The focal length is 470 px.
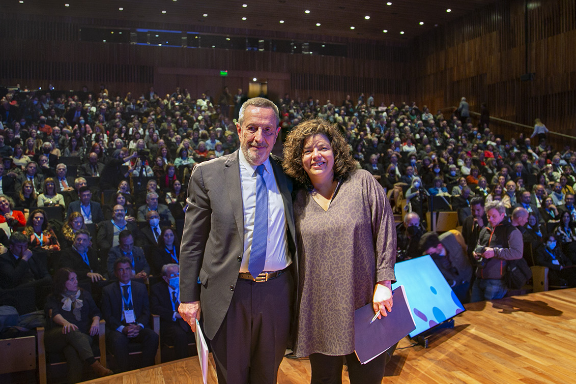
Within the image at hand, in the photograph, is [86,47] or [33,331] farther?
[86,47]

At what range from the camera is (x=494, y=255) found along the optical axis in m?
3.39

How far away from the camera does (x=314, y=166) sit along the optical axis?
1.35 metres

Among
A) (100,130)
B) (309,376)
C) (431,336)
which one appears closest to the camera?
(309,376)

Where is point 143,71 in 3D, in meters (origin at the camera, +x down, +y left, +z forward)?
(-3.44, 4.15, 13.25)

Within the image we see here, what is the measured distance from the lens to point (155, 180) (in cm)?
464

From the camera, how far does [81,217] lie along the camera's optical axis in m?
3.52

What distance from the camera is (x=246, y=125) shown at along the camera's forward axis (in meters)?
1.33

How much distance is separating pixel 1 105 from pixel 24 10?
199 inches

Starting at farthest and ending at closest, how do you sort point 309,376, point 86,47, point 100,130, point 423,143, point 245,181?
point 86,47
point 423,143
point 100,130
point 309,376
point 245,181

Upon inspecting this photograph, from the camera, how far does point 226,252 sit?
4.28ft

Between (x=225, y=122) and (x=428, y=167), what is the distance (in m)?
3.87

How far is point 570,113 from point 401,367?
9.91 meters

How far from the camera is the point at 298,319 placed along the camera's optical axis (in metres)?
1.37

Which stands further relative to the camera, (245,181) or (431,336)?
(431,336)

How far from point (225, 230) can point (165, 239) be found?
231cm

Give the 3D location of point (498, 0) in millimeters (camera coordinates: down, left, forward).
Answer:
(-4678, -5149, 11562)

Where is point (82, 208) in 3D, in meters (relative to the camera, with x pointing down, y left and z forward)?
(0.15, 1.89, 4.25)

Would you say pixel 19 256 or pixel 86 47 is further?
pixel 86 47

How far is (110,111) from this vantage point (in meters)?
8.63

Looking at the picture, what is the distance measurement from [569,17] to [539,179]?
16.7ft

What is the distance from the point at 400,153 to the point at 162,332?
5670mm

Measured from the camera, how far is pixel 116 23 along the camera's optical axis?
504 inches
